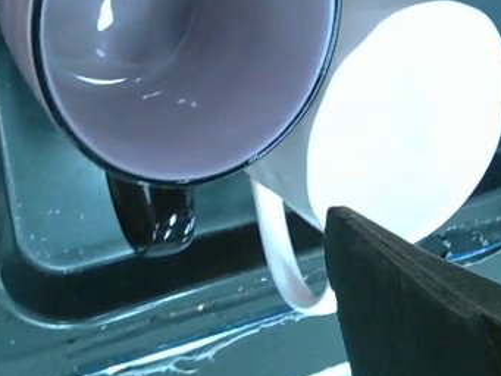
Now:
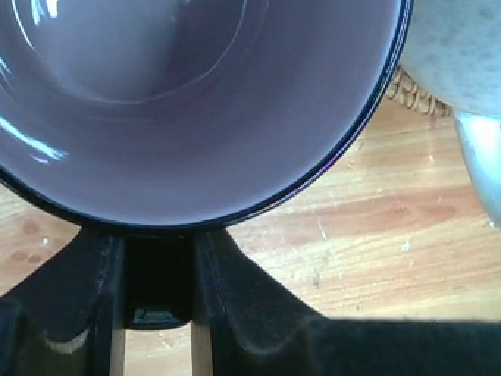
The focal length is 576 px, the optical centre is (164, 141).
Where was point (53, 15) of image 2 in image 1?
out of view
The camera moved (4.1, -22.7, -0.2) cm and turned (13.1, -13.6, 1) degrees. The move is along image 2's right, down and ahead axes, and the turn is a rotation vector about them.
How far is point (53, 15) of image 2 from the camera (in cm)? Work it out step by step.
Same point in image 1: out of view, so can't triangulate
Depth: about 12.7 cm
